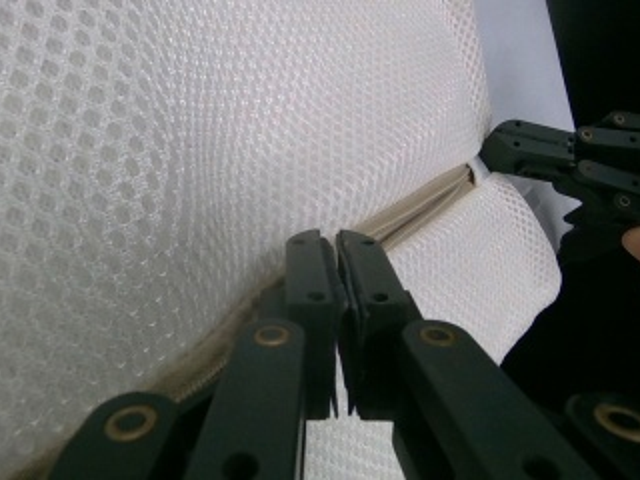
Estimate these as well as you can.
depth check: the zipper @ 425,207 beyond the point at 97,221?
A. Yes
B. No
A. Yes
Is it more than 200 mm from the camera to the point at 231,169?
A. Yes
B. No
B. No
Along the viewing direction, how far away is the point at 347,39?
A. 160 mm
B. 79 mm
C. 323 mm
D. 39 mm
A. 160 mm
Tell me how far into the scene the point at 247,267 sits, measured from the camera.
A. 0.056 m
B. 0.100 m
B. 0.100 m
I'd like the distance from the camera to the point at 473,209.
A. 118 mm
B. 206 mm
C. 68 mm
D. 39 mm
B. 206 mm
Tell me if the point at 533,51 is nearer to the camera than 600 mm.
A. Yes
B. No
A. Yes
